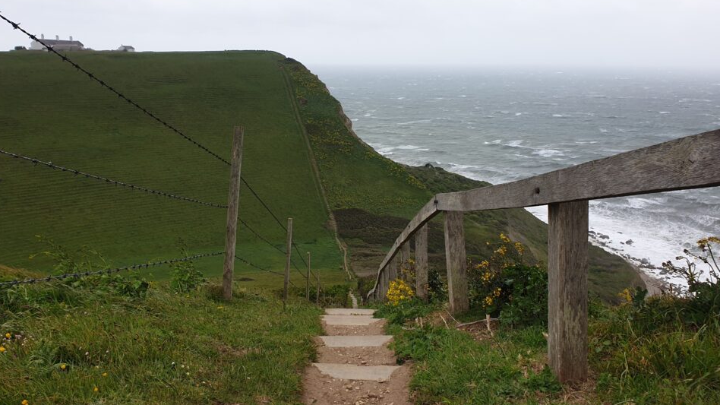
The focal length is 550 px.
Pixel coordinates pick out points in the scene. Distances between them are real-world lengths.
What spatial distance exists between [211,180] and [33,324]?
143 ft

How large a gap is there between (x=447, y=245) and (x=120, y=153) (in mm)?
47003

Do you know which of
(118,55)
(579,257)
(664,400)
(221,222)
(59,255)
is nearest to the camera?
(664,400)

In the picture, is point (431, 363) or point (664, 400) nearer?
point (664, 400)

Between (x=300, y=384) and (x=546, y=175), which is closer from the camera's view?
(x=546, y=175)

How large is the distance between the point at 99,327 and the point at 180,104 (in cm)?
6015

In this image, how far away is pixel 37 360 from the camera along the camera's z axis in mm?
3684

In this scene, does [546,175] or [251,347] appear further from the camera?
[251,347]

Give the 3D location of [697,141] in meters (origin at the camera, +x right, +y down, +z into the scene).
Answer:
(1.36, -0.25, 2.23)

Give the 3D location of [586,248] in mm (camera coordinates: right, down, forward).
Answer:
(1318, 265, 3220)

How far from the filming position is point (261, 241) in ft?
128

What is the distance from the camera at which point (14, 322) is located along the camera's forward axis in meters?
4.45

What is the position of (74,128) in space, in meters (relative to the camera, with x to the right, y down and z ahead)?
(-25.85, -6.68, 49.81)

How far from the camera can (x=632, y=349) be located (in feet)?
10.4

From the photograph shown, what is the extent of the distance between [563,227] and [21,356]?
3727mm

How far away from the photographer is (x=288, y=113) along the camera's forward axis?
62934mm

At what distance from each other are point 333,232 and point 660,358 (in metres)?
39.5

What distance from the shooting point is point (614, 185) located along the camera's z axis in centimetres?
276

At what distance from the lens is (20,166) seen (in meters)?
41.6

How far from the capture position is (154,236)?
3758 cm

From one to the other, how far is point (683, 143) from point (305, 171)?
50006 millimetres

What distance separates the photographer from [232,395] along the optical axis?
13.0 feet

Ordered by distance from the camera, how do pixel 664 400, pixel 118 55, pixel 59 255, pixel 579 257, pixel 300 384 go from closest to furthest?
pixel 664 400 < pixel 579 257 < pixel 300 384 < pixel 59 255 < pixel 118 55
